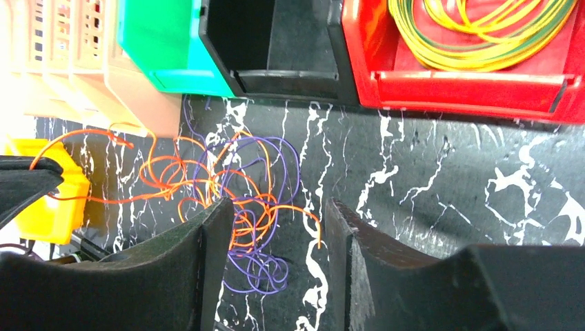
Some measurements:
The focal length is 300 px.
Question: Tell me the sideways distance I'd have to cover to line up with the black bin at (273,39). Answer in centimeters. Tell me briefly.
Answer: 0.8 centimetres left, more or less.

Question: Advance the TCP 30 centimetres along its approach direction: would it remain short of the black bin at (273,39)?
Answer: nope

